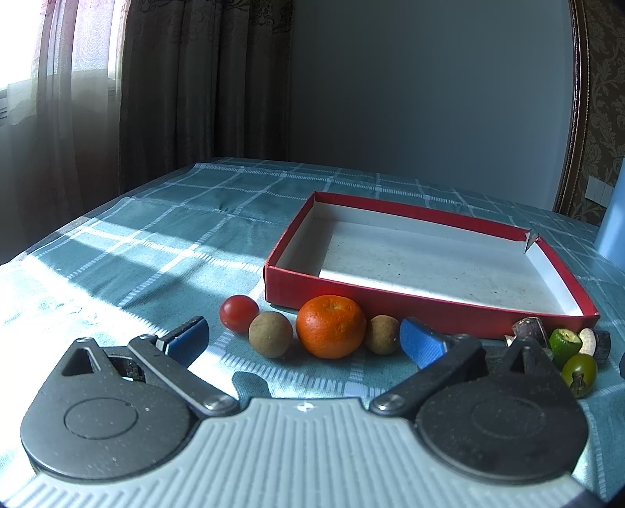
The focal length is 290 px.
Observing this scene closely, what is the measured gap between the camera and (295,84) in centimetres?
119.9

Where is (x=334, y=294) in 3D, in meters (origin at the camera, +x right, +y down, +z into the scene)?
(0.020, 0.031, 0.197)

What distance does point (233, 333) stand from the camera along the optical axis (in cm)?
19.0

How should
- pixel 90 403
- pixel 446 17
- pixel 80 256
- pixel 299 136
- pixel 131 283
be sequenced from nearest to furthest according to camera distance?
pixel 90 403
pixel 131 283
pixel 80 256
pixel 446 17
pixel 299 136

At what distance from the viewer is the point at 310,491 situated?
34 mm

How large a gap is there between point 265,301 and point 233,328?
42 millimetres

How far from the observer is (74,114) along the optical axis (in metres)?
0.512

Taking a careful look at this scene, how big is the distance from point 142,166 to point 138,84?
0.259 metres

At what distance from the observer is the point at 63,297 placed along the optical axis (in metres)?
0.187

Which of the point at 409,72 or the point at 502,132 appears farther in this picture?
the point at 409,72

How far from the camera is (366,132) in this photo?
1162mm

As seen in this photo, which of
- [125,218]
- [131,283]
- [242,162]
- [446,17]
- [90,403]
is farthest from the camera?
[446,17]

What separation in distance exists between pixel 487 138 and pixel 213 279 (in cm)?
115.3

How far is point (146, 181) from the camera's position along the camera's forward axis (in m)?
0.808

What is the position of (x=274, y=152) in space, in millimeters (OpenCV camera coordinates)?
(-145, -441, 1294)

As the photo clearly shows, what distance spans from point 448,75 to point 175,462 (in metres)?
1.276

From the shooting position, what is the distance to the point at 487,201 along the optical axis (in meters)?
0.554

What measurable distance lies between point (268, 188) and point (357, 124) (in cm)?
86.4

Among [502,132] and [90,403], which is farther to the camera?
[502,132]

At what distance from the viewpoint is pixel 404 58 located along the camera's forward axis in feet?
3.132

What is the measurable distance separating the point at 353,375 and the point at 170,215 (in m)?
0.303

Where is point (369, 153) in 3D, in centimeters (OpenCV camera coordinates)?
(27.8, -41.1, 119.6)

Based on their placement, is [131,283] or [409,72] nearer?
[131,283]
